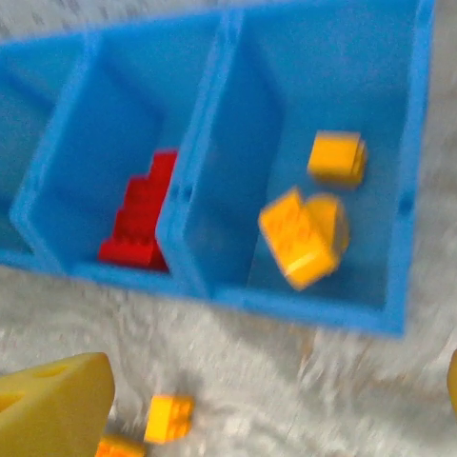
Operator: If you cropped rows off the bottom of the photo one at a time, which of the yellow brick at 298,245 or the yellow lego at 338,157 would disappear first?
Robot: the yellow brick
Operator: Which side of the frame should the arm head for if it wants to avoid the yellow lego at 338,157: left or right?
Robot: left
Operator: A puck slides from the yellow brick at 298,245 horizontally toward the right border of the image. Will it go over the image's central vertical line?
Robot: no
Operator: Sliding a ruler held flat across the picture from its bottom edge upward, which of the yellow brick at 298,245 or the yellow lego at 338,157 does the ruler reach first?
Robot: the yellow brick
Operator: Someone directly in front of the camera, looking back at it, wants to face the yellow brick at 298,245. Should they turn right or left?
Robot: left
